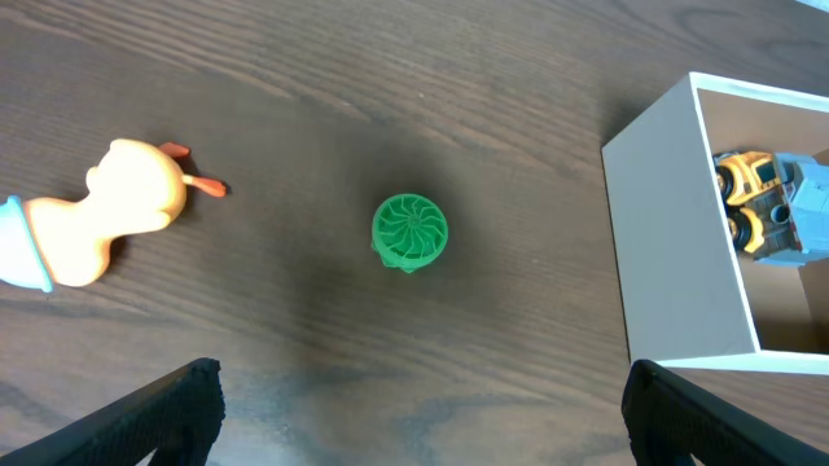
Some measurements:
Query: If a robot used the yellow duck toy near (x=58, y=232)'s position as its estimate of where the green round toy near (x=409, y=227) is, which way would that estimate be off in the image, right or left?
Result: Left.
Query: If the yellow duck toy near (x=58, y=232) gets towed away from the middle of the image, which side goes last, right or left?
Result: Right.
